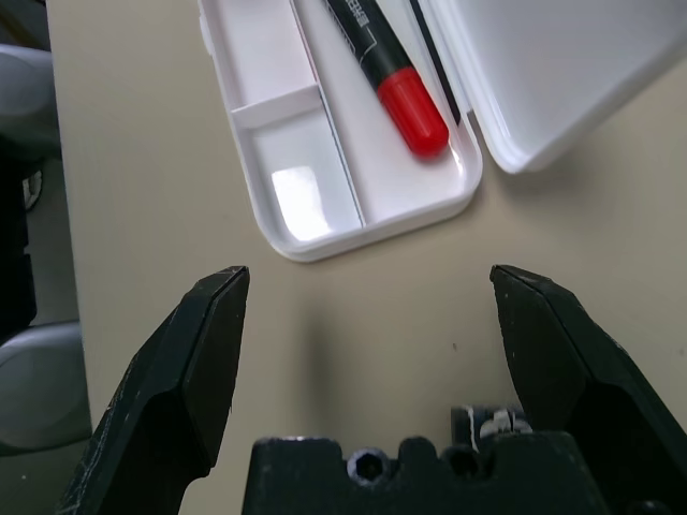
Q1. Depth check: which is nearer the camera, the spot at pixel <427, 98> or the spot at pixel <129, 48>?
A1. the spot at pixel <427, 98>

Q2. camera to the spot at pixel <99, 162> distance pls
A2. 0.183 meters

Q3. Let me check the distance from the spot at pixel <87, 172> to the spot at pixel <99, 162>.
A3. 0.007 meters

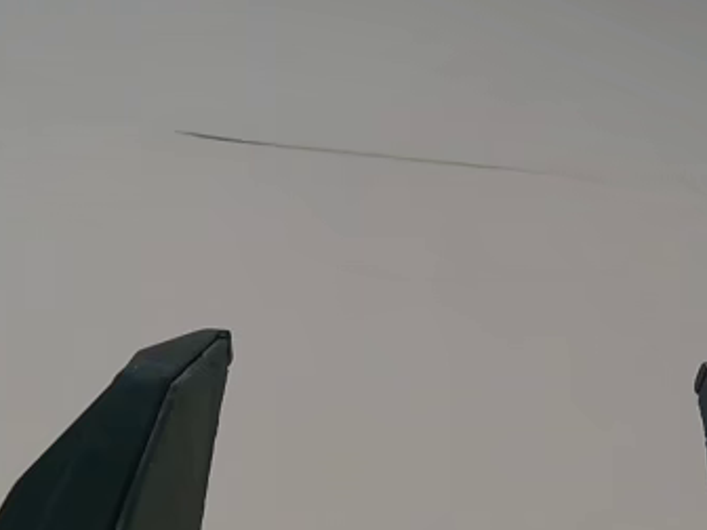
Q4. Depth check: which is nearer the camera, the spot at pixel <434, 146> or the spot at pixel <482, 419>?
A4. the spot at pixel <482, 419>

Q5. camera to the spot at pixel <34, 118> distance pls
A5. 0.427 meters

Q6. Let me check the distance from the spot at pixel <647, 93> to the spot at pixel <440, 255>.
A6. 0.232 meters

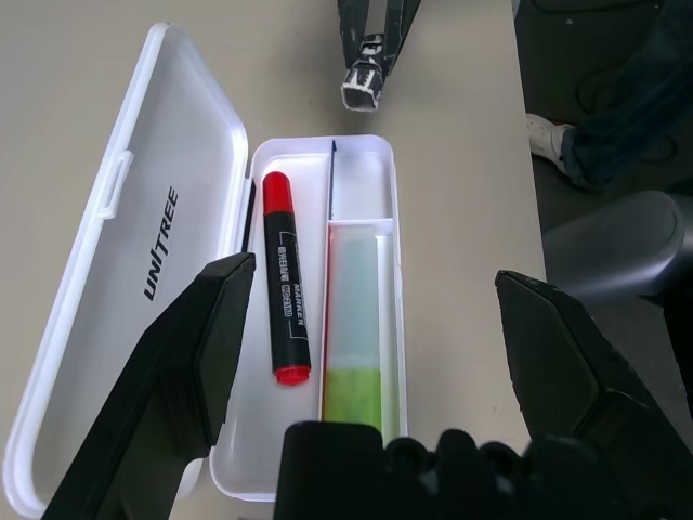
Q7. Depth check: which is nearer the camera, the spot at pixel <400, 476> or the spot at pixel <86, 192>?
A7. the spot at pixel <400, 476>

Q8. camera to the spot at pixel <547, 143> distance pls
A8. 1.118 meters

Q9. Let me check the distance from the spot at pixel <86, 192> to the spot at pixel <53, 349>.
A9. 0.183 meters

